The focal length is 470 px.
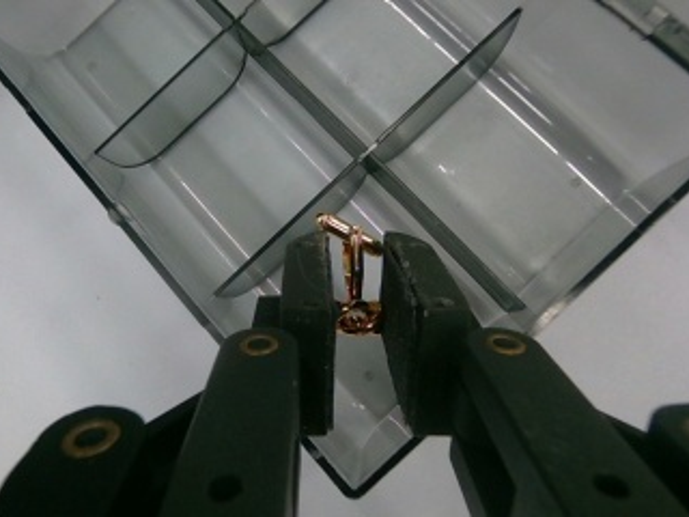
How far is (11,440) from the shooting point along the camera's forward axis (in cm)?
15.9

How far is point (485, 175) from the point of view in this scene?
0.495 ft

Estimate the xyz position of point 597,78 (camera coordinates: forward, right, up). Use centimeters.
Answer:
(15.3, 8.2, 5.8)

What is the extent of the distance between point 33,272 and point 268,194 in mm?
92

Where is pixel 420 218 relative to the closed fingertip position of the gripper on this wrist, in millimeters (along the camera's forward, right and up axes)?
(34, 19, 19)

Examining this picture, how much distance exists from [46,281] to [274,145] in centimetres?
9.6

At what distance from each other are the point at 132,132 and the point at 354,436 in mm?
119

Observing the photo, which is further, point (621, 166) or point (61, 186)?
point (61, 186)

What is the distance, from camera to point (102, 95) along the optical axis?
0.168 meters

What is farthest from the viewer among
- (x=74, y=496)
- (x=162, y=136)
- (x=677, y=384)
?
(x=162, y=136)

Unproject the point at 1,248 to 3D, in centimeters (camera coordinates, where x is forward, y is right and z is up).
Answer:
(16.8, -12.7, 0.4)

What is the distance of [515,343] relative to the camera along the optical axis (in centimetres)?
7.1

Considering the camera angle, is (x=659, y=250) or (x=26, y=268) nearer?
(x=659, y=250)

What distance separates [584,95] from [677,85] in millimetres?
28

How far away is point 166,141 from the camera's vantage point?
0.531 ft

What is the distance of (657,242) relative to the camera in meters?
0.146

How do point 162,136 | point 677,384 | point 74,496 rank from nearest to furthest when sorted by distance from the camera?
point 74,496 < point 677,384 < point 162,136

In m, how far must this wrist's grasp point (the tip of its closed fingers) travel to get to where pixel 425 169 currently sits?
0.058

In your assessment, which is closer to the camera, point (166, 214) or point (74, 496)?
point (74, 496)

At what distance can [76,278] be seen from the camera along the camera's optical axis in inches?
6.44

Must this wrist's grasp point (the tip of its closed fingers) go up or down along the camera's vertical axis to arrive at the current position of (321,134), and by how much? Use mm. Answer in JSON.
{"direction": "up", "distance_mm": 48}

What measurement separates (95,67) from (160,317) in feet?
0.318

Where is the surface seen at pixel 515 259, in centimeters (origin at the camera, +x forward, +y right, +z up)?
(14.7, 5.3, 0.0)

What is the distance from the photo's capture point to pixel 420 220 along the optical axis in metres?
0.147

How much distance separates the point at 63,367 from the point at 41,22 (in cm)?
13.3

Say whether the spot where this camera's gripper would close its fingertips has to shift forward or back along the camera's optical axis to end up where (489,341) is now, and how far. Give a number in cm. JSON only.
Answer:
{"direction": "back", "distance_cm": 4.3}

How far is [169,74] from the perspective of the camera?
0.167 meters
